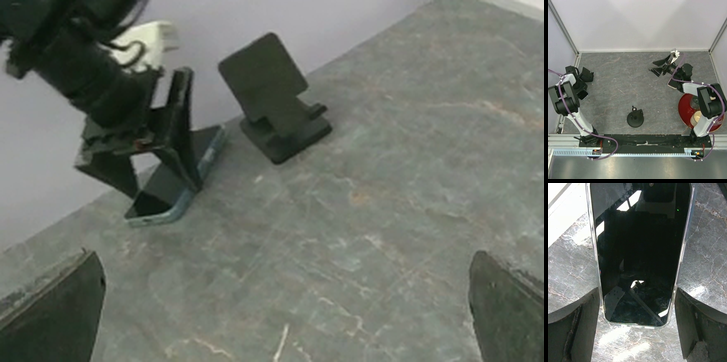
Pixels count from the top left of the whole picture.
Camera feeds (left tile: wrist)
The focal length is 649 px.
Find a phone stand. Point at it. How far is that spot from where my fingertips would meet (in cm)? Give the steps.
Where the fingertips would meet: at (286, 268), depth ≈ 14.9 cm
Phone stand: at (268, 96), depth ≈ 62.8 cm
Ahead = object depth - fingertip depth = 62.8 - 14.9 = 47.9 cm
Right of the fingertips ≈ -2.3 cm
Down from the fingertips ≈ -10.0 cm
Total distance = sqrt(ahead^2 + right^2 + down^2) = sqrt(47.9^2 + (-2.3)^2 + (-10.0)^2) = 49.0 cm
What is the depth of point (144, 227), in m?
0.660
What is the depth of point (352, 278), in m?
0.483
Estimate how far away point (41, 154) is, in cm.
78.9
